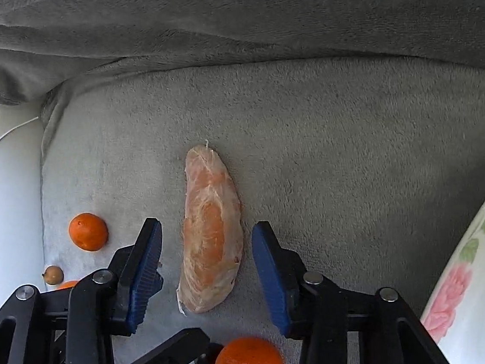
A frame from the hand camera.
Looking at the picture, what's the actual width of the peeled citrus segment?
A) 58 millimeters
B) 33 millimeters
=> B)
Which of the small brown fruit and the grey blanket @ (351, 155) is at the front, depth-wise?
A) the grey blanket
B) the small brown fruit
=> A)
